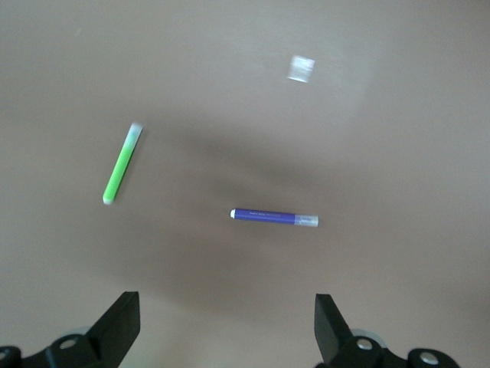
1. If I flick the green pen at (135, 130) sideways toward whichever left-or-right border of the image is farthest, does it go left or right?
Right.
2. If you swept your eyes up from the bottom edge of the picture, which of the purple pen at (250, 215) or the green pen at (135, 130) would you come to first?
The purple pen.
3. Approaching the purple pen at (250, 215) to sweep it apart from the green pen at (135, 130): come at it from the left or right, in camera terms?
Left.
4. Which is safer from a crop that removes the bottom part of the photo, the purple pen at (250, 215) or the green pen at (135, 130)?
The green pen.
